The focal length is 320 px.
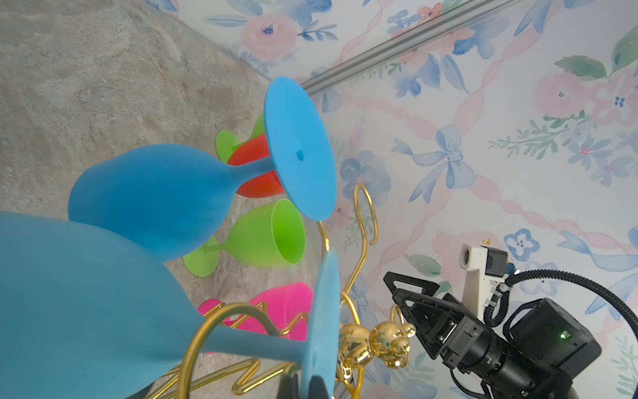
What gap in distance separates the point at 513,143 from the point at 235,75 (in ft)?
1.99

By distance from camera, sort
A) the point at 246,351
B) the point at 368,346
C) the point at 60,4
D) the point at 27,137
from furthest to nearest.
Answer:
the point at 60,4
the point at 27,137
the point at 368,346
the point at 246,351

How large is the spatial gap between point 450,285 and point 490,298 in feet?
1.18

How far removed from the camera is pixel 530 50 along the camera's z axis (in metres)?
0.70

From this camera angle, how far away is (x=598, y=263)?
639 mm

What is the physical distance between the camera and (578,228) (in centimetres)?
65.5

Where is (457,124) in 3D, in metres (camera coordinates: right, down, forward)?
(0.317, -0.161, 0.757)

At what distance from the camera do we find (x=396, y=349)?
176 millimetres

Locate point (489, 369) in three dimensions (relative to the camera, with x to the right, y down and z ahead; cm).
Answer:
(20.9, 19.7, 39.6)

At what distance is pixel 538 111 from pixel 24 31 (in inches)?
33.59

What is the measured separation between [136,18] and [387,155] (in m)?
0.59

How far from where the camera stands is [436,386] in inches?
29.88

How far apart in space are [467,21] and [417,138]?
0.26 meters

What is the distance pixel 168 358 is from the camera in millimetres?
99

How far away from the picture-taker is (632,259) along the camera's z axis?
0.62m

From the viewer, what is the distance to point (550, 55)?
0.69 m

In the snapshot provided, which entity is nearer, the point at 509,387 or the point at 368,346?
the point at 368,346

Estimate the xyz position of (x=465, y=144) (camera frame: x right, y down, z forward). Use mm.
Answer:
(332, -116, 748)

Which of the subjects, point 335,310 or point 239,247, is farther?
point 239,247

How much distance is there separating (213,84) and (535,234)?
0.71 m

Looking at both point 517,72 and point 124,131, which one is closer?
point 124,131

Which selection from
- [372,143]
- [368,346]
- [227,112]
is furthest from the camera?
[372,143]

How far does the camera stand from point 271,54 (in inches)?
29.01
